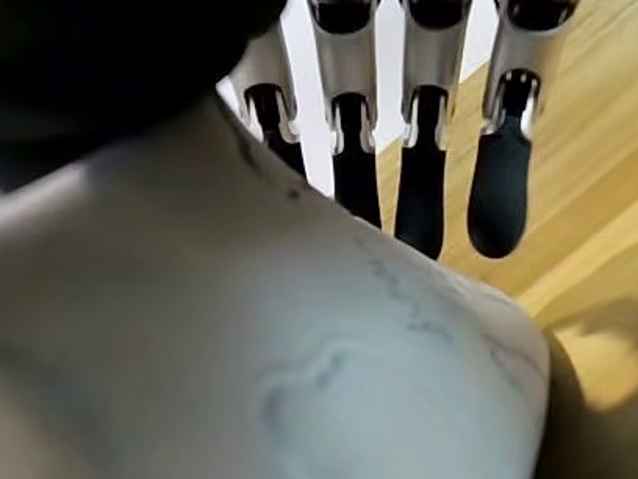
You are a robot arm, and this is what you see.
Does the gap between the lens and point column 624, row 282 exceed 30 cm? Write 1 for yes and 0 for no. 0
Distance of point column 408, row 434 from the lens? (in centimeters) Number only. 7.0
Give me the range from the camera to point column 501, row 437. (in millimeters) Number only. 81
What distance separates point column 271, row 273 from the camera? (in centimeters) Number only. 7.0
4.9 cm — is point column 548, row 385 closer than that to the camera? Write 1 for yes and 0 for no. 0
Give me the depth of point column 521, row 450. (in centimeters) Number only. 8.3
